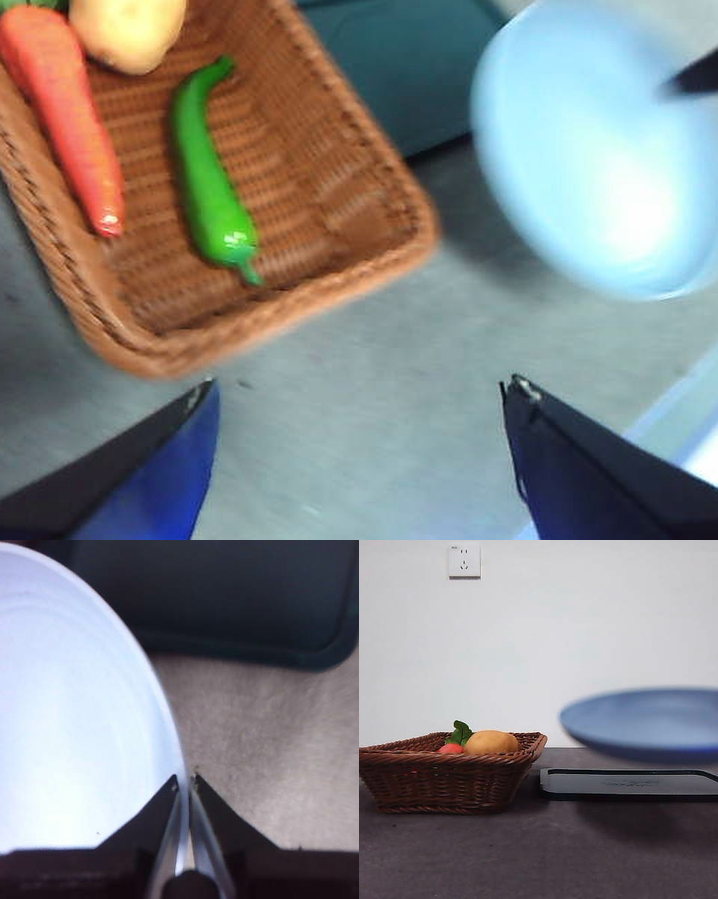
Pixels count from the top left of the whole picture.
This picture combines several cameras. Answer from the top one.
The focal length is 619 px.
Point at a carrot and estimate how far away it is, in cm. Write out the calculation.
Position in the image: (59, 80)
Edge pixels: (19, 7), (123, 216)
Span in pixels = √((123 − 19)² + (216 − 7)²) = 233 px
True span ≈ 12.8 cm
Depth = focal length × true span / span in pixels = 619 × 12.8 / 233 = 34.0 cm
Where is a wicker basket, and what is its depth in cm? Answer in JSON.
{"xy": [368, 175], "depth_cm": 36.7}
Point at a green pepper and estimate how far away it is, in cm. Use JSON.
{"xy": [209, 172], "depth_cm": 34.0}
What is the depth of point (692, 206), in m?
0.416
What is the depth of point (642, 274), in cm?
39.2
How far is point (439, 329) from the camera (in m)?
0.394
